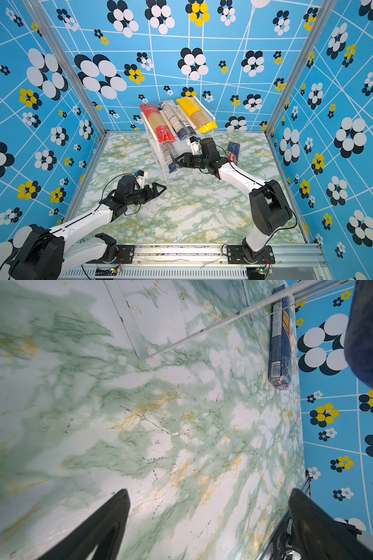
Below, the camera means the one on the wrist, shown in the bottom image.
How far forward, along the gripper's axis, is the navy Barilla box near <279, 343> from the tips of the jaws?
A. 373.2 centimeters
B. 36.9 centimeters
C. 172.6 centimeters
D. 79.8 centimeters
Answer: B
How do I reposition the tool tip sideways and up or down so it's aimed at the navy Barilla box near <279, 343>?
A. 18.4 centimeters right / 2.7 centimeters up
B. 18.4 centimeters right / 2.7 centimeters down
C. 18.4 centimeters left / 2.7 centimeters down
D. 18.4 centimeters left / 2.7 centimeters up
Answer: A
